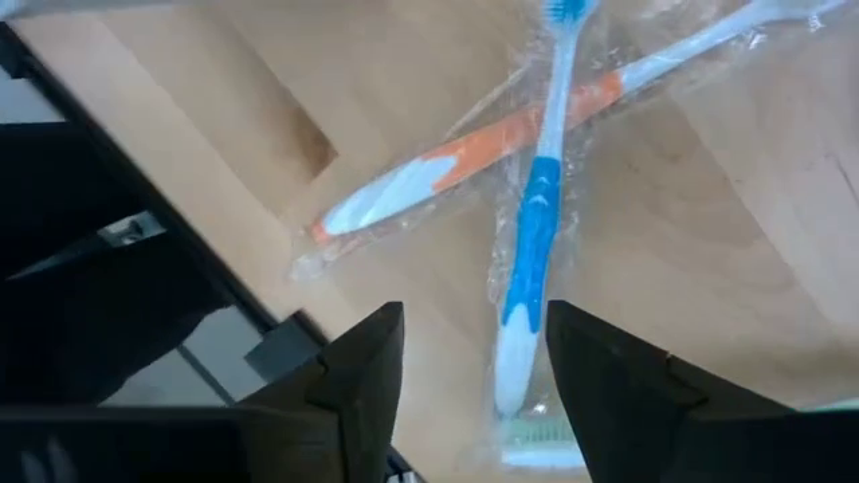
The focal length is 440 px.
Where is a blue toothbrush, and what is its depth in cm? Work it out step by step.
Position in the image: (536, 255)
Edge pixels: (519, 204), (560, 210)
Size in the image = sqrt((560 - 519)**2 + (210 - 204)**2) = 41 px
True size ~ 1.2 cm
Distance from the camera = focal length * true size / size in the image = 440 * 1.2 / 41 = 12.9 cm
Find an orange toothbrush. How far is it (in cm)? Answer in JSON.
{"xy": [463, 160], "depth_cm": 14.0}
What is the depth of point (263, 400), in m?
0.06
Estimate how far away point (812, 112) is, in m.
0.11
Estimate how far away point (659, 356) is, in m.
0.07
